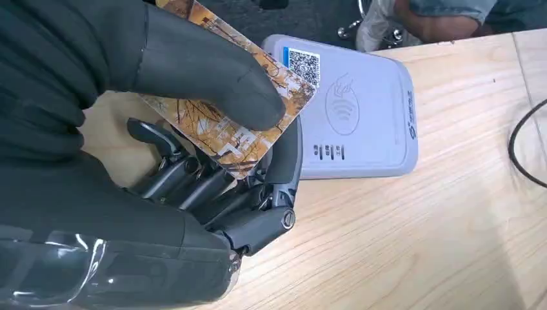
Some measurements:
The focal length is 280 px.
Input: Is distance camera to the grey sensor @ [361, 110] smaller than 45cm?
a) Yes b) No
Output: a
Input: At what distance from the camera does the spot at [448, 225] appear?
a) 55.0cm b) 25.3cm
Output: b
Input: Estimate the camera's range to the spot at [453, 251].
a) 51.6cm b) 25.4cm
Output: b
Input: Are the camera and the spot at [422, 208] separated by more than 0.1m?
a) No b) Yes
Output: b
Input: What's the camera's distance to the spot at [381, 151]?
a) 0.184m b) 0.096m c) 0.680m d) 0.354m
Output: a
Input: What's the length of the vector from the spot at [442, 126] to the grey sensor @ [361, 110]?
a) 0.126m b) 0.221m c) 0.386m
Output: a
